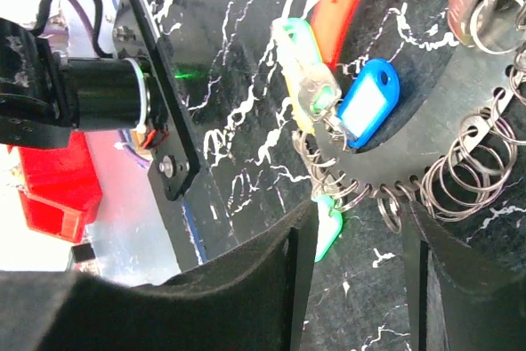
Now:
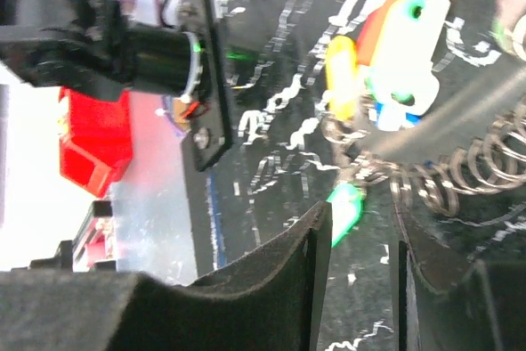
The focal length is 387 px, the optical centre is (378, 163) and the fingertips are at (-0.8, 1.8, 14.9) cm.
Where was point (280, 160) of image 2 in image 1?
[251, 178]
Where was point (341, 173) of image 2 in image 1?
[315, 183]
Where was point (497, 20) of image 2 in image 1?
[445, 4]
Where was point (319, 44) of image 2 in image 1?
[268, 51]
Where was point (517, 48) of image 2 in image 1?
[475, 40]
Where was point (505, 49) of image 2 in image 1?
[462, 40]
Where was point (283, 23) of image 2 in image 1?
[226, 34]
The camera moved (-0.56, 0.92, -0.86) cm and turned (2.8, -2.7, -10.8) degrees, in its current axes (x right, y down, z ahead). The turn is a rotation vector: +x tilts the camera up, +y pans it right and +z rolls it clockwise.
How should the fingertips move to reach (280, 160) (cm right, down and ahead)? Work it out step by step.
Match in image 1: (251, 178)
Lens distortion: small
With the camera's turn undone = (251, 178) rotated by (-2.8, 2.7, 10.8) degrees = (268, 174)
Disparity in y = 174 − 160 = 14 px
Pixels from centre = 174 − 163 = 11 px
Depth = (focal length × move down − pixels from centre × move ahead) ÷ disparity = (387 × 0.92 − 11 × (-0.86)) ÷ 14 = (356.04 − (-9.46)) ÷ 14 = 365.5 ÷ 14 = 26.1 cm
Right of the camera = (x − centre x) × depth ÷ focal length = (280 − 378) × 26.1 ÷ 387 = -6.6 cm
Down from the camera = (y − centre y) × depth ÷ focal length = (160 − 163) × 26.1 ÷ 387 = -0.2 cm
From the fingertips = (right, down, depth) − fingertips = (-6.6, -0.2, 26.1) − (-0.8, 1.8, 14.9) = (-5.8, -2.0, 11.2) cm
Is that point where the fingertips would close? no
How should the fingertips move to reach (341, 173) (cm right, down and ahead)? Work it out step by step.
Match in image 1: (315, 183)
Lens distortion: small
With the camera's turn undone = (315, 183) rotated by (-2.8, 2.7, 10.8) degrees = (329, 191)
Disparity in y = 191 − 173 = 18 px
Pixels from centre = 191 − 163 = 28 px
Depth = (focal length × move down − pixels from centre × move ahead) ÷ disparity = (387 × 0.92 − 28 × (-0.86)) ÷ 18 = (356.04 − (-24.08)) ÷ 18 = 380.12 ÷ 18 = 21.1 cm
Right of the camera = (x − centre x) × depth ÷ focal length = (341 − 378) × 21.1 ÷ 387 = -2.0 cm
Down from the camera = (y − centre y) × depth ÷ focal length = (173 − 163) × 21.1 ÷ 387 = 0.5 cm
From the fingertips = (right, down, depth) − fingertips = (-2.0, 0.5, 21.1) − (-0.8, 1.8, 14.9) = (-1.2, -1.3, 6.2) cm
Is that point where the fingertips would close? no
